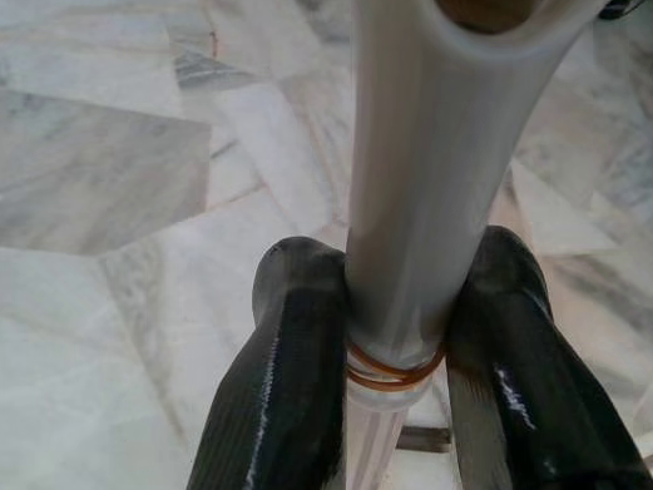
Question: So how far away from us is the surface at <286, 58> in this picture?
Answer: The distance between the lens and the surface at <286, 58> is 112.7 cm.

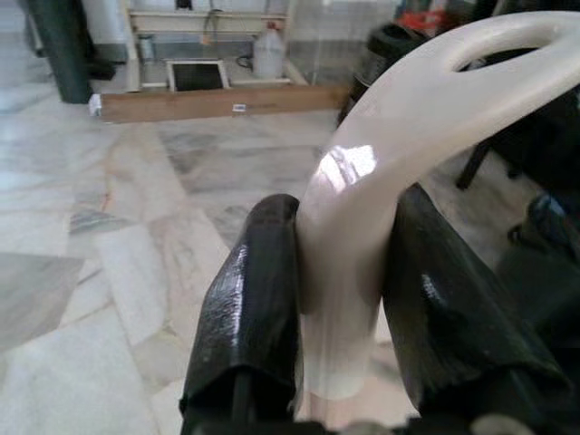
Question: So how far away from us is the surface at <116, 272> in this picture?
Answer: The distance between the lens and the surface at <116, 272> is 93.1 cm.

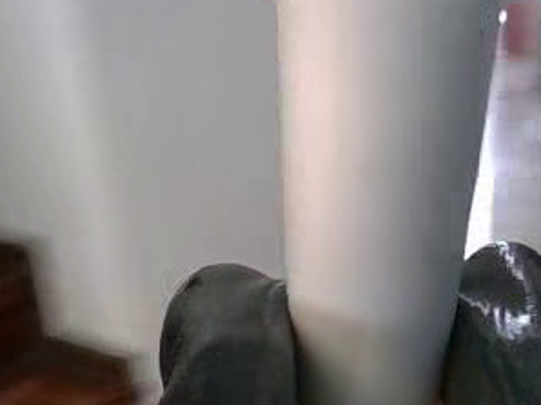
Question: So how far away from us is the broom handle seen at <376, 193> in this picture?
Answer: The distance between the lens and the broom handle seen at <376, 193> is 7.2 cm.

